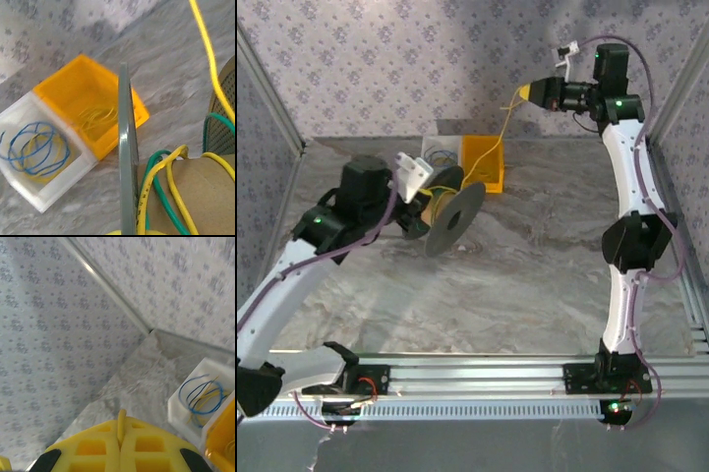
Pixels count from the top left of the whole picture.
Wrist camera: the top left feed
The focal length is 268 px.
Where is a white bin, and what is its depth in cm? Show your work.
Pixel: (39, 187)
Edges: (5, 176), (65, 123)
Span in pixels = √((65 - 5)² + (176 - 123)²) = 80 px
Actual span ≈ 12.1 cm
Distance from the camera = focal length · actual span / span in pixels = 268 · 12.1 / 80 = 40.5 cm
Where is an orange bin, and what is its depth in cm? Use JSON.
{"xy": [88, 84], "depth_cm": 55.7}
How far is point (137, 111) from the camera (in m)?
0.464
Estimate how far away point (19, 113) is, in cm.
48.8
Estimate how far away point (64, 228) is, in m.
0.425
